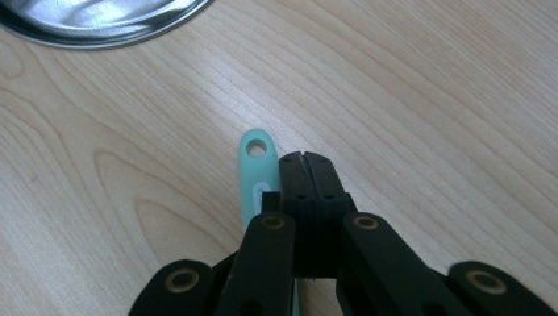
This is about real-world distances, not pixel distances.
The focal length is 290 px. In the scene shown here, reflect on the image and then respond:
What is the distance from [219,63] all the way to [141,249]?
0.277 feet

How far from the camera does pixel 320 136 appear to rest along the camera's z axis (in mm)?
122

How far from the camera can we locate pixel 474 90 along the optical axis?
127 millimetres

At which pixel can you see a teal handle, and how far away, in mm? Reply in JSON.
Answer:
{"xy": [254, 171], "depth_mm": 98}

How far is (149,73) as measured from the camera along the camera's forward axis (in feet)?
0.418

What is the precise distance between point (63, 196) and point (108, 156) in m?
0.023

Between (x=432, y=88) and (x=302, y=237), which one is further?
(x=432, y=88)

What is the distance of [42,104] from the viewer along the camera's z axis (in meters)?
0.124

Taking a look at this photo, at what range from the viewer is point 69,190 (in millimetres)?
116

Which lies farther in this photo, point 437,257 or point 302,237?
point 437,257

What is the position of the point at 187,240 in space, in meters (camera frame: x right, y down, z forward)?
(-0.036, 0.032, 0.112)

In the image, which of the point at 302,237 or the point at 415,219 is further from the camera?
the point at 415,219

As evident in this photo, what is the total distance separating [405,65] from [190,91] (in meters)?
0.098

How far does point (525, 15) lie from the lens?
133mm

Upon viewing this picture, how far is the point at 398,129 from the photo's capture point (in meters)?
0.123

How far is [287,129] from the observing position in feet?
0.402

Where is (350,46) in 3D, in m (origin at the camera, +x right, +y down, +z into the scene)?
(0.033, -0.051, 0.131)

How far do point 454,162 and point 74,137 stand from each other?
0.530 ft
